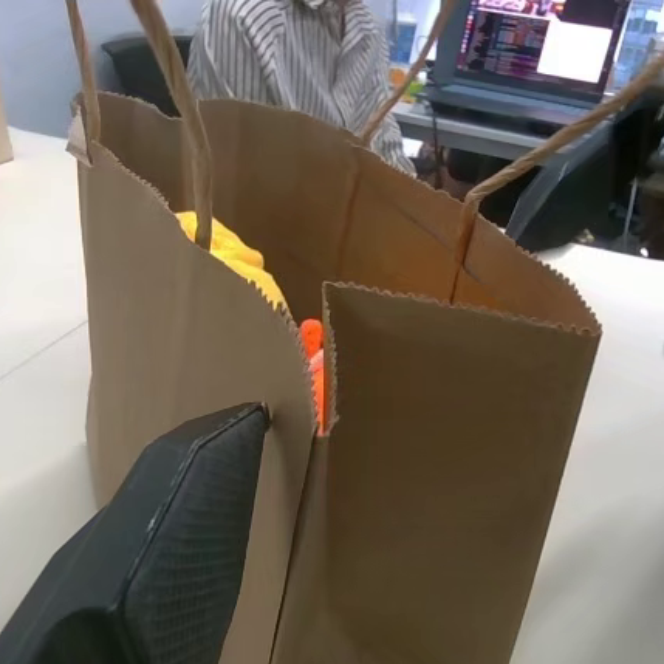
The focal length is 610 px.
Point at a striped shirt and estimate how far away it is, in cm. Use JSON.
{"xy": [311, 58], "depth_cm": 91.6}
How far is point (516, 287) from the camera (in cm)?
14.2
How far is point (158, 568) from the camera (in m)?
0.060
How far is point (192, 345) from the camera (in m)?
0.126
